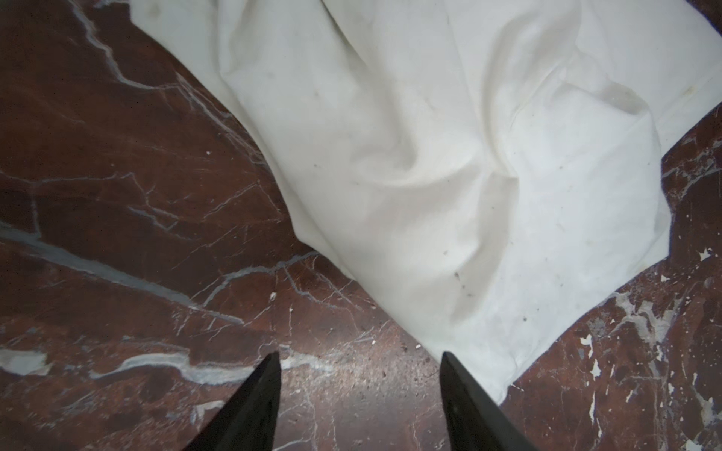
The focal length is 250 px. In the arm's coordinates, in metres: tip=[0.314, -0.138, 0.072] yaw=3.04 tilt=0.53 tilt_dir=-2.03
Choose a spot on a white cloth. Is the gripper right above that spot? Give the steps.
White cloth: pixel (462, 132)
Going straight down, the gripper lands at: (336, 315)
Offset right in the image ~ 0.060 m
Offset up in the image ~ 0.096 m
Image right, in the arm's axes = (cos(yaw), sin(yaw)) = (cos(3.04), sin(3.04)) = (-0.995, 0.101)
Image up, in the arm's axes = (-sin(yaw), cos(yaw)) = (-0.101, -0.995)
Move = offset right * image right + offset up * image up = 0.060 * (-0.995, 0.101) + 0.096 * (-0.101, -0.995) = (-0.069, -0.089) m
Goal = tip + move = (0.314, -0.138) + (-0.069, -0.089) = (0.245, -0.227) m
Distance to move = sqrt((-0.069)**2 + (-0.089)**2) = 0.113 m
Lined up (within 0.02 m)? 0.113 >= 0.02, so no
